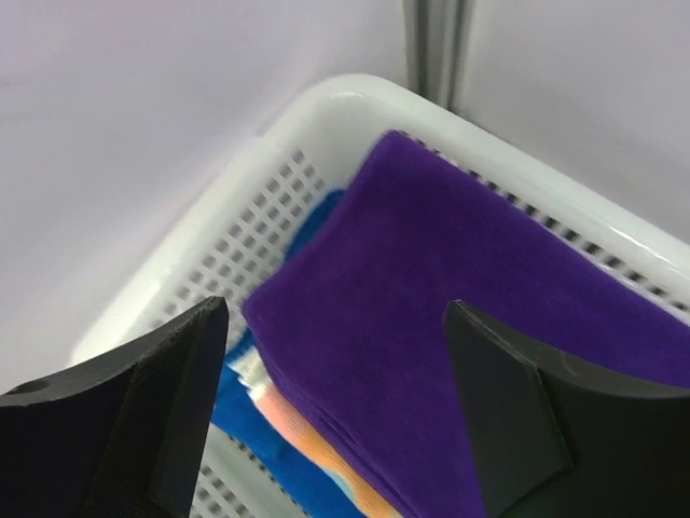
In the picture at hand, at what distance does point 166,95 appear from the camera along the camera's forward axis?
16.5cm

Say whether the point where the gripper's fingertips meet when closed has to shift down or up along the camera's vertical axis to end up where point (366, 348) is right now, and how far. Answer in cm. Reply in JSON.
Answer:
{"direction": "down", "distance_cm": 2.4}

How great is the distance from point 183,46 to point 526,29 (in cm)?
17.1

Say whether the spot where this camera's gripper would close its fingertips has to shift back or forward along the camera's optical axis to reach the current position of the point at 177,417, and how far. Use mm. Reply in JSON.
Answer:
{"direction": "back", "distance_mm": 47}

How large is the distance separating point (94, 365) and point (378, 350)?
0.455ft

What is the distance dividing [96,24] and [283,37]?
0.266ft

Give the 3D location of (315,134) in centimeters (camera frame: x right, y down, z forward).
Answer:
(-1.6, -6.7, 22.4)

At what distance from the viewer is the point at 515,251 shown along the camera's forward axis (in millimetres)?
206

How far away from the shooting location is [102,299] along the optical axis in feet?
0.694

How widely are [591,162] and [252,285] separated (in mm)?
221

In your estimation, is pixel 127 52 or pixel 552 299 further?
pixel 552 299

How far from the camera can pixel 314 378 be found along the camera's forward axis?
21.1 centimetres

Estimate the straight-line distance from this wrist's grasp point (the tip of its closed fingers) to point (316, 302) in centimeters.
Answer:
7.0

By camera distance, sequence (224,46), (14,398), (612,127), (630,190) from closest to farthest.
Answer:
(14,398) < (224,46) < (612,127) < (630,190)

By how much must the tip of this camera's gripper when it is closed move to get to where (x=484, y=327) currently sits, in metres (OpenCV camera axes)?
(0.040, -0.001, -0.037)

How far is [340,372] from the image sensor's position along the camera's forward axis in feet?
0.683

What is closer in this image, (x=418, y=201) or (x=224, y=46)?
(x=224, y=46)

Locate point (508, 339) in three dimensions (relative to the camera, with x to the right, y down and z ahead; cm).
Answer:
(4.0, 1.9, 10.3)

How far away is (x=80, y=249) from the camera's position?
0.601 ft

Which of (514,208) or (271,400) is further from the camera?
(271,400)

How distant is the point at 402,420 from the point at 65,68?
0.625ft

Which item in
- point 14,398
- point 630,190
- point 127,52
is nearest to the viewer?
point 14,398

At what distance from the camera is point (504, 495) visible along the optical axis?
3.88 inches

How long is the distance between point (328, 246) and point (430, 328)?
0.068m

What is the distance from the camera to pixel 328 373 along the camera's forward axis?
20.9cm

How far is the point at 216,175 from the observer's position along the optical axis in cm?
21.5

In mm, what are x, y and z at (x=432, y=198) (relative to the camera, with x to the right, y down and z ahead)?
(44, -32, 217)
